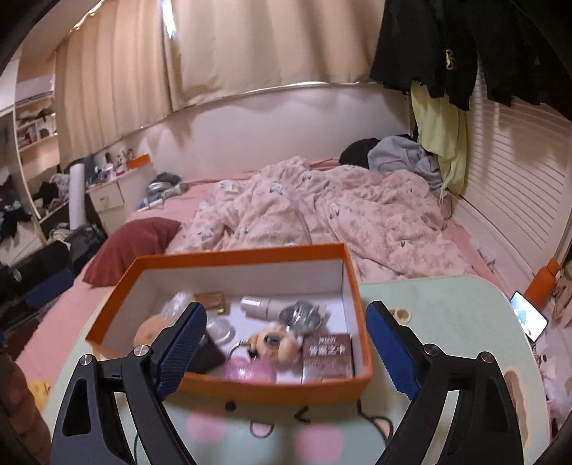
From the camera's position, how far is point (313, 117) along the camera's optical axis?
1.236 metres

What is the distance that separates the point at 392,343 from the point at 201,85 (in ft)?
5.224

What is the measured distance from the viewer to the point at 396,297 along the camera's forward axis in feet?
0.699

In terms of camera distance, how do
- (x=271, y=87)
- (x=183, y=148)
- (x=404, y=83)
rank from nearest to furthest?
1. (x=404, y=83)
2. (x=271, y=87)
3. (x=183, y=148)

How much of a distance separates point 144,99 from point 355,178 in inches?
59.42

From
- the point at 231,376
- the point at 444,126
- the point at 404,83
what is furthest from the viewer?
the point at 404,83

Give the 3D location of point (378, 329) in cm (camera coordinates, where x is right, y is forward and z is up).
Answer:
(4.3, 8.9, -4.5)

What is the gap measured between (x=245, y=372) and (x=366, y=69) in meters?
1.453

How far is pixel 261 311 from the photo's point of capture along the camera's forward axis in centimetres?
20.4

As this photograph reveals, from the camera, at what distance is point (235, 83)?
3.674 feet

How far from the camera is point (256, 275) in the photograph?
0.219 meters

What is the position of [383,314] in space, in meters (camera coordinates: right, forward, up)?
(0.045, 0.090, -0.037)

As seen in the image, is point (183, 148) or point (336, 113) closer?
point (336, 113)

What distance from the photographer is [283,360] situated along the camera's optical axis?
0.150m

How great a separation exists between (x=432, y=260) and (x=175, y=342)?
58.7 centimetres

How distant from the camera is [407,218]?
0.641m

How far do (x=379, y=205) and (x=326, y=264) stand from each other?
1.935 ft

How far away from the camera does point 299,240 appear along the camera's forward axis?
1.925 ft

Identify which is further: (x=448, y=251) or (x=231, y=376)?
(x=448, y=251)

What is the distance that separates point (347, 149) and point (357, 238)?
83.9cm

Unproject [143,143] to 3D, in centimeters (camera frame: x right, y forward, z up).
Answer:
(-111.2, 136.8, 71.4)

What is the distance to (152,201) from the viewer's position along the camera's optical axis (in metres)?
1.334
